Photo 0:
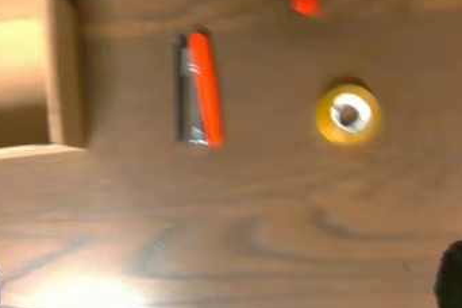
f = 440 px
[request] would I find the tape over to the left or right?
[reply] right
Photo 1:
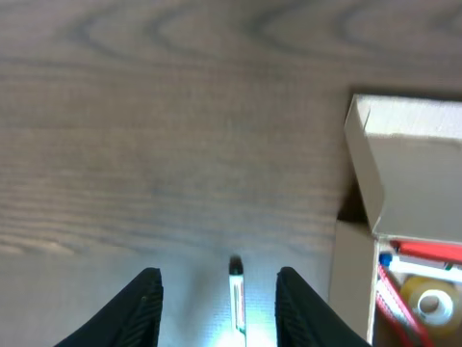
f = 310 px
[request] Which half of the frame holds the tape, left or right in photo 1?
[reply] right
